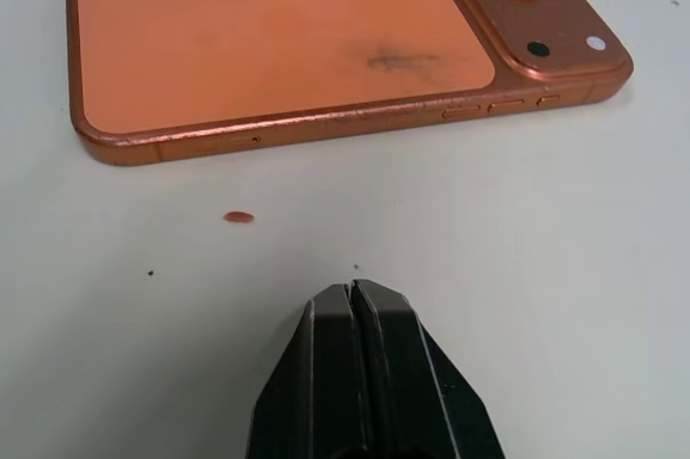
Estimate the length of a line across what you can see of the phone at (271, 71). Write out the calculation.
Real size ≈ 15.9 cm
Edges: (69, 71), (630, 71)
Size in the image = 630 - 69 = 561 px
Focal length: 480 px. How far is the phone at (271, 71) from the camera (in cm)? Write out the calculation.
Distance from the camera = focal length * real size / size in the image = 480 * 15.9 / 561 = 13.6 cm
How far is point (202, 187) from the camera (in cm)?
11.7
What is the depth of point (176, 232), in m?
0.110
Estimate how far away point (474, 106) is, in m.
0.134
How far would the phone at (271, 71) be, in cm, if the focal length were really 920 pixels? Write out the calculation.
Distance from the camera = focal length * real size / size in the image = 920 * 15.9 / 561 = 26.1 cm
